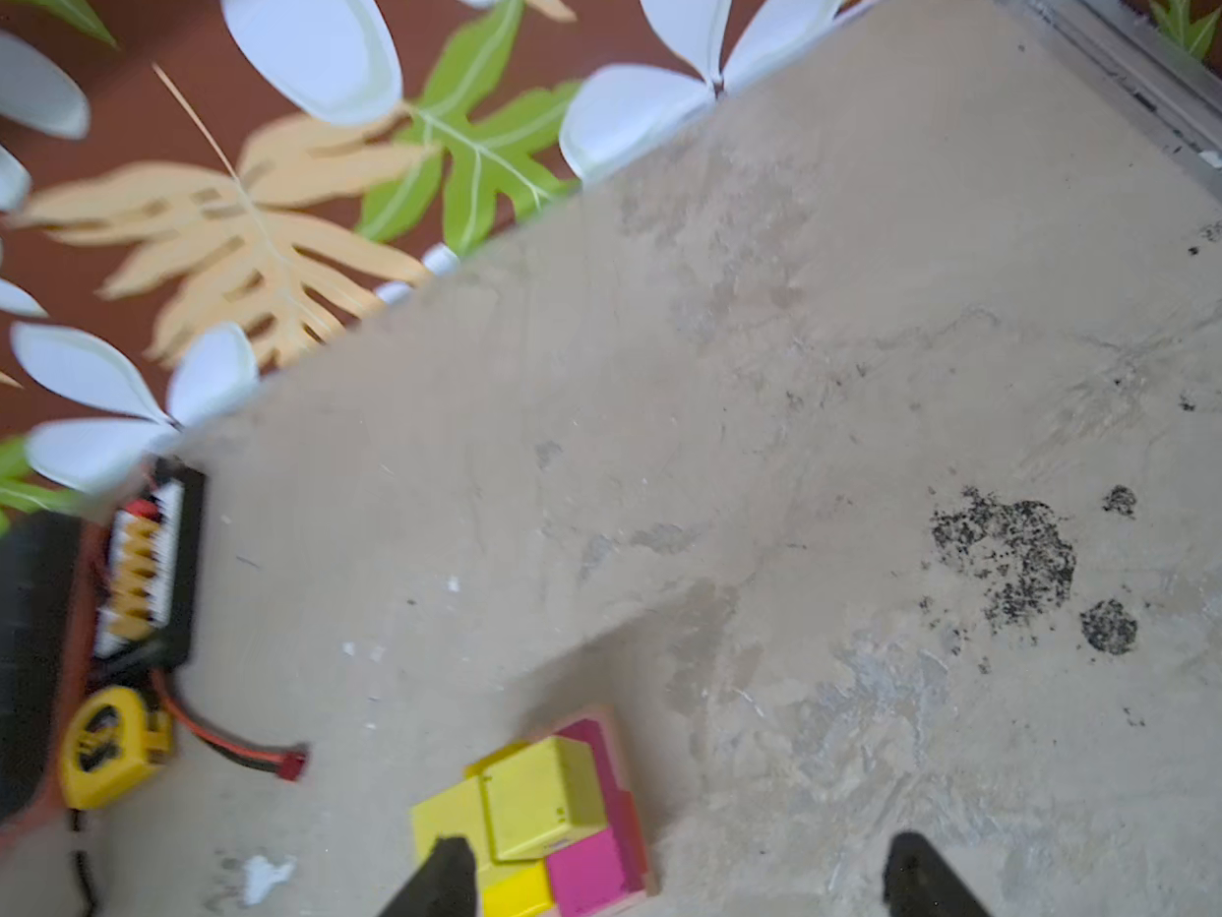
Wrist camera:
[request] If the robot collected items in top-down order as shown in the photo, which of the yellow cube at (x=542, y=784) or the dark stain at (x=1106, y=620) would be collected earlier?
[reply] the dark stain
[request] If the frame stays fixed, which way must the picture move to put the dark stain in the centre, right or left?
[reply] left
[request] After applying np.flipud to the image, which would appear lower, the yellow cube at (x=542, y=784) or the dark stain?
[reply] the dark stain
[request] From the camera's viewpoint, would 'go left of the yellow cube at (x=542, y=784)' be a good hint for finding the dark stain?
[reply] no
